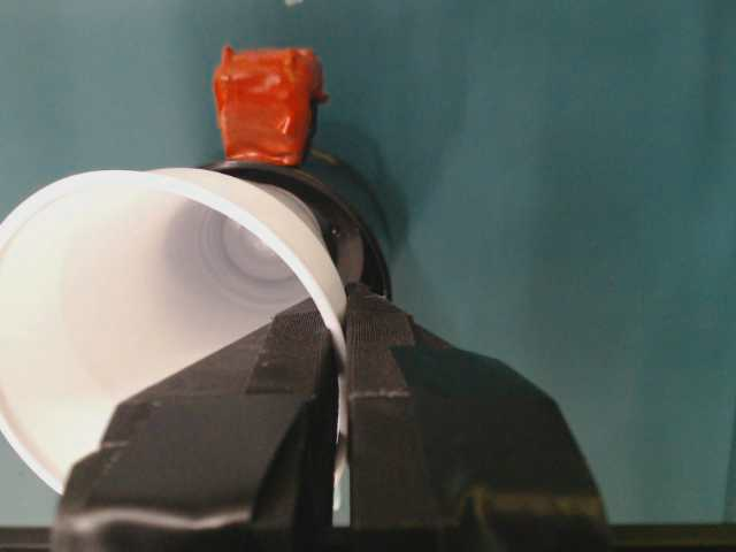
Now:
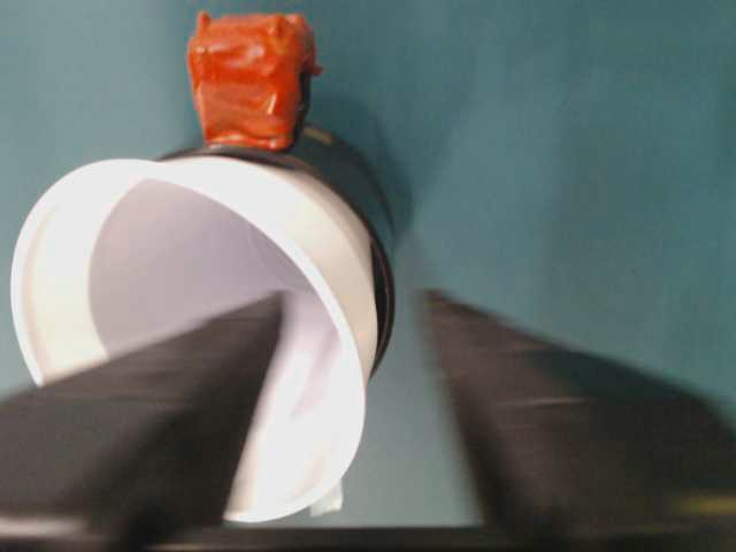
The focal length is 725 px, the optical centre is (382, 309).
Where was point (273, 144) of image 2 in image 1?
[285, 160]
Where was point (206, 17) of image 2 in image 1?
[230, 50]
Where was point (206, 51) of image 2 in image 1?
[230, 79]
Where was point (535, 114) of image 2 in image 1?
[519, 139]
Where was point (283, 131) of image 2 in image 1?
[295, 149]
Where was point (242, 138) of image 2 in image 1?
[258, 155]
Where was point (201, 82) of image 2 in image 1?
[224, 105]
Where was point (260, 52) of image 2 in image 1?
[276, 80]
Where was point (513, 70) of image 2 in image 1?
[499, 100]
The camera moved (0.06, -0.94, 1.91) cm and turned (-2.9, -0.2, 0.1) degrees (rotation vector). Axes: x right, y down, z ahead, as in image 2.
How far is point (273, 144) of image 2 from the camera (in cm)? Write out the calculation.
In image 1: (285, 160)
Lens distortion: small
Without the rotation = (285, 160) rotated by (2.9, 0.2, -0.1) degrees = (286, 122)
Shift in y = 122 - 144 = -22 px
Pixels from centre = 122 - 309 = -187 px
Depth = (focal length * move down - pixels from centre * move ahead) / shift = (725 * (-0.94) - (-187) * 1.91) / (-22) = (-681.5 - (-357.17)) / (-22) = -324.33 / (-22) = 14.7 cm
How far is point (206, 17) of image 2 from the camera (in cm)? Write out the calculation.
In image 1: (230, 50)
Lens distortion: small
Without the rotation = (230, 50) rotated by (2.9, 0.2, -0.1) degrees = (229, 8)
Shift in x = 229 - 206 = 23 px
Pixels from centre = 229 - 382 = -153 px
Depth = (focal length * move right - pixels from centre * move ahead) / shift = (725 * 0.06 - (-153) * 1.91) / 23 = (43.5 - (-292.23)) / 23 = 335.73 / 23 = 14.6 cm
